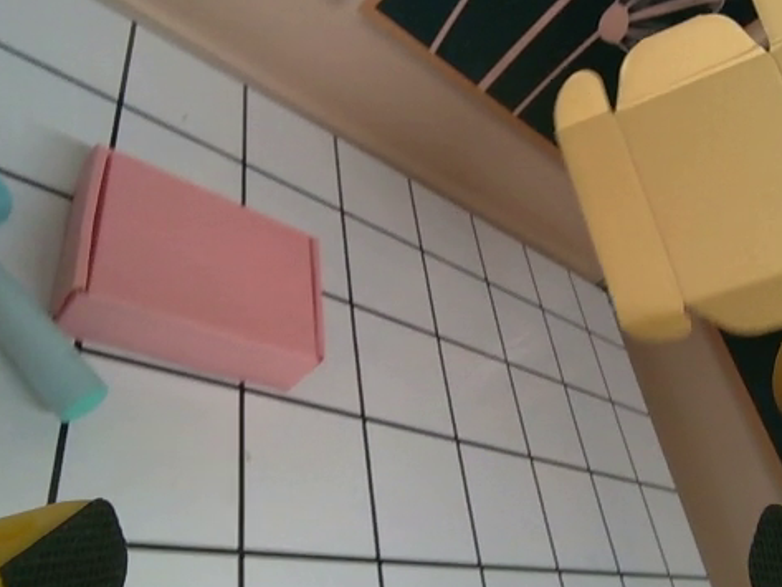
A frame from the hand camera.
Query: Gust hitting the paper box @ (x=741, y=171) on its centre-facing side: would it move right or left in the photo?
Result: right
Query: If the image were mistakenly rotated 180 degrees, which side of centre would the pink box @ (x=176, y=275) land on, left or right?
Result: right
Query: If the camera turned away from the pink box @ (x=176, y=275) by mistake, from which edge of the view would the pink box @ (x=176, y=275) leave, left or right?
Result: left
